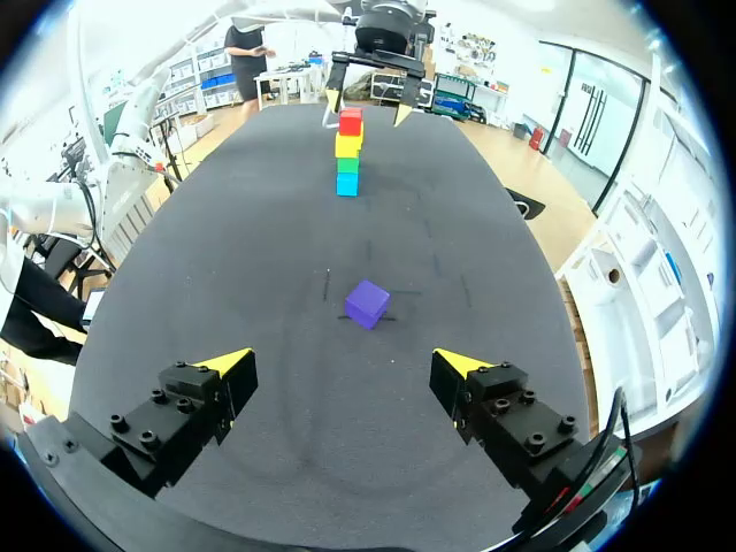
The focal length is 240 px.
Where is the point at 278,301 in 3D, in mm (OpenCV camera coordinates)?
(-78, 34, 244)

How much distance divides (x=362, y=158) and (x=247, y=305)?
352 mm

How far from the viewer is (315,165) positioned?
421mm

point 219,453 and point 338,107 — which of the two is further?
point 338,107

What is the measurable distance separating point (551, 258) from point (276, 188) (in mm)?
1907

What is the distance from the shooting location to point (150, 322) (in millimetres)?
212

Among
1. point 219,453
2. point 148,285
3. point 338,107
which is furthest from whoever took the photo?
point 338,107

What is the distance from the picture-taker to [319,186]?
373 mm

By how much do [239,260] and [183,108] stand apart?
17.357ft

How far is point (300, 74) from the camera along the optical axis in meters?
1.654

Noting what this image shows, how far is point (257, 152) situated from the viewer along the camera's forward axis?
18.17 inches

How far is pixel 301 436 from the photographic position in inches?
6.45

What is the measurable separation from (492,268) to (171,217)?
50.7 cm

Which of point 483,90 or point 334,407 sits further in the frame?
point 483,90

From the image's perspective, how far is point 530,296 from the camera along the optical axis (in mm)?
256

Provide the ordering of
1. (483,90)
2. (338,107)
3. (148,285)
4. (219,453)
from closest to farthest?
1. (219,453)
2. (148,285)
3. (338,107)
4. (483,90)

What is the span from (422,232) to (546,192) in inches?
110.07

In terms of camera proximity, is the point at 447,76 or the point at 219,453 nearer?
the point at 219,453

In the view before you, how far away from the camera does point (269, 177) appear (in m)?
0.392

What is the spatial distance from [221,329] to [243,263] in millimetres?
88

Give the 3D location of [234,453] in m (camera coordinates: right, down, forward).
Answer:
(-0.103, 0.159, 0.145)

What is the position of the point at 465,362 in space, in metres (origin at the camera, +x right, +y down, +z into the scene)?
(0.045, 0.038, 0.086)

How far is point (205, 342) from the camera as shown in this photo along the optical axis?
0.209 m
